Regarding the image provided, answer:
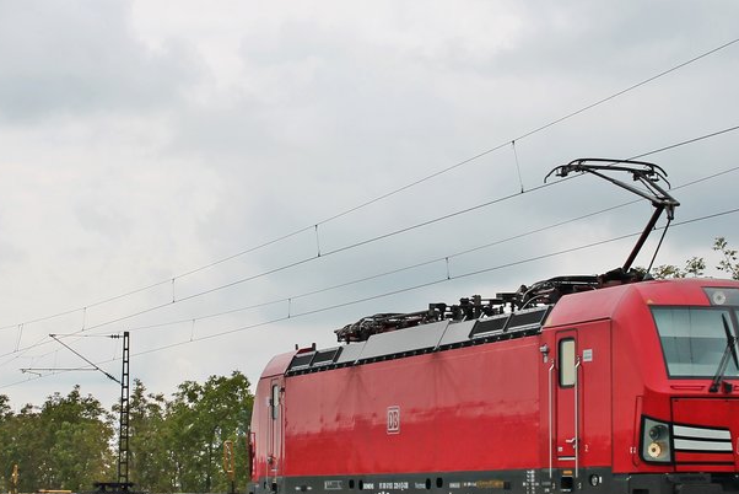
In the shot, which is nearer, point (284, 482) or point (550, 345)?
point (550, 345)

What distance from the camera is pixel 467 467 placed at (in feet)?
71.1

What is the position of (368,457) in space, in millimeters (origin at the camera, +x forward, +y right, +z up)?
(24852, -11, -3990)

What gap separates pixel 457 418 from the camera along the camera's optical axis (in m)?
22.0

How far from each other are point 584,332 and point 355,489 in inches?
309

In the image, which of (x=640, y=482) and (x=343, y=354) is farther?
(x=343, y=354)

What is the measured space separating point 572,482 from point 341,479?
26.1 feet

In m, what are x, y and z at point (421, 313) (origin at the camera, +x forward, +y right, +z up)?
(24.72, 0.97, -1.26)

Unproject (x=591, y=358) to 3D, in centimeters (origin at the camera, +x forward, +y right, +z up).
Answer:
(1883, 313, -158)

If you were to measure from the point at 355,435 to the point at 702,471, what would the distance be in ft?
29.9

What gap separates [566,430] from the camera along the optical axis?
19.1 metres

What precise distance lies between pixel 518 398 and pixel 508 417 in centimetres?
37

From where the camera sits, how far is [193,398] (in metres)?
67.0

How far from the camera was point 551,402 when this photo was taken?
19.6m

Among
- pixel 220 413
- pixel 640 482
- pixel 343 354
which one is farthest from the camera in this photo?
pixel 220 413

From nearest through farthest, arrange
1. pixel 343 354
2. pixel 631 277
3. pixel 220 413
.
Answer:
pixel 631 277 < pixel 343 354 < pixel 220 413

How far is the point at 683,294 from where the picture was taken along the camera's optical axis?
60.6ft

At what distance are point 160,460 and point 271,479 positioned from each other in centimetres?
4353

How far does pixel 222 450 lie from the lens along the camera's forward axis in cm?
6502

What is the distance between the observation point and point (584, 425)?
18.8 meters

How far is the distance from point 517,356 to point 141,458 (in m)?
57.9

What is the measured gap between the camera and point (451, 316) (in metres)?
23.4

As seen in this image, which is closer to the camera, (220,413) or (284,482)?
(284,482)
